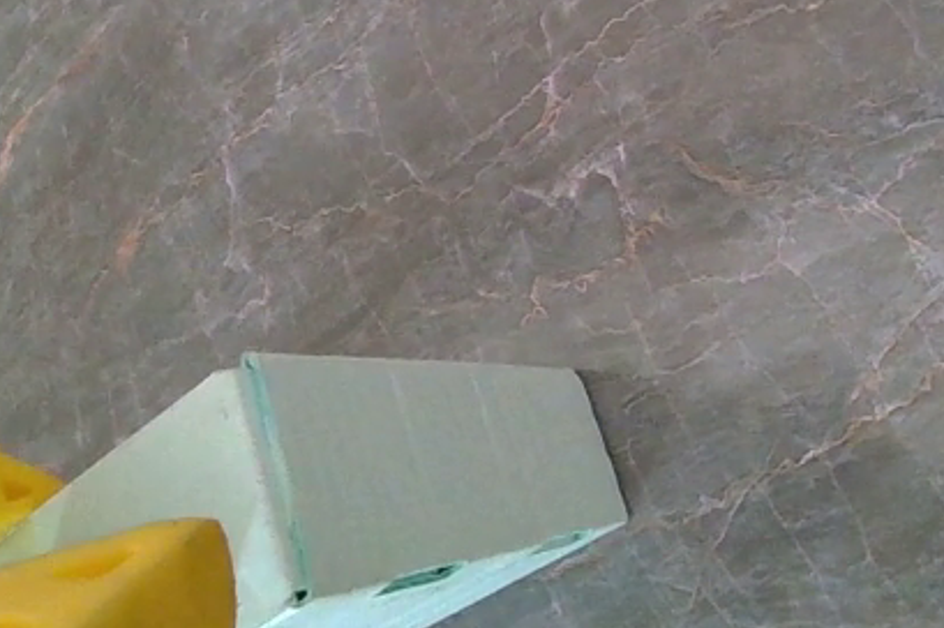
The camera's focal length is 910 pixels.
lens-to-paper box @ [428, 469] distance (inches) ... 6.5
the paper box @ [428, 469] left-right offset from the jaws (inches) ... left by 1.2
